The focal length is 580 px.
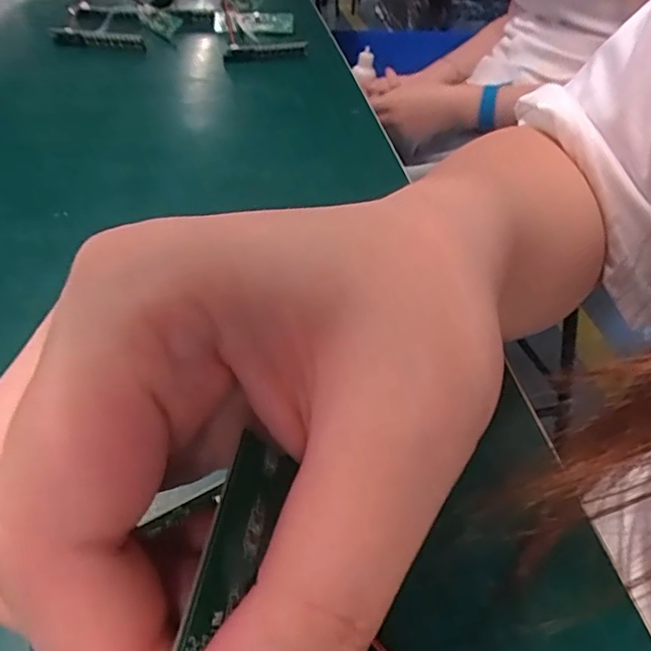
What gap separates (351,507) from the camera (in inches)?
3.18

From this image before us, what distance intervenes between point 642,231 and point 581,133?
0.050 meters

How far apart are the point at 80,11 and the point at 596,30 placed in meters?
0.584

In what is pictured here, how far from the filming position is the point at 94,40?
1.776 feet

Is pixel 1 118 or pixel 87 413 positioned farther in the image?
pixel 1 118

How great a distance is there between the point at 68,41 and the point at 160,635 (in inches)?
23.28

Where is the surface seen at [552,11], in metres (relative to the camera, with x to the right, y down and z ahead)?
(0.270, -0.374, 0.689)

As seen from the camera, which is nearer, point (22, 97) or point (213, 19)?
point (22, 97)

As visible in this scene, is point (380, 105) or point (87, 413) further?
point (380, 105)

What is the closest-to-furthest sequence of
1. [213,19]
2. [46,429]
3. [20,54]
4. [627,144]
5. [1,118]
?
[46,429], [627,144], [1,118], [20,54], [213,19]

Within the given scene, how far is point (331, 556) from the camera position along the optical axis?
7.8cm

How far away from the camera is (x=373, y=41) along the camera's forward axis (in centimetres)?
122.9

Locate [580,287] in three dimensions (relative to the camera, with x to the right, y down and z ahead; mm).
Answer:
(118, -17, 267)

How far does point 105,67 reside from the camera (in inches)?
20.03

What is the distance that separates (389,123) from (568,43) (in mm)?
229

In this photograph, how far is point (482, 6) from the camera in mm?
2011

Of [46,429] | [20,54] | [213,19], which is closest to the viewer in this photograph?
[46,429]

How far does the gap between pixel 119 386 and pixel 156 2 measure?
690 mm

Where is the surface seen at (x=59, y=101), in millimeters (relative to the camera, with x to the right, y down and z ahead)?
(-190, -160, 413)

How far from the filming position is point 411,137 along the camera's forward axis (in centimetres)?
76.0

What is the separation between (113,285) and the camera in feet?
0.263

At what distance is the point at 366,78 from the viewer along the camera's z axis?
82.6cm
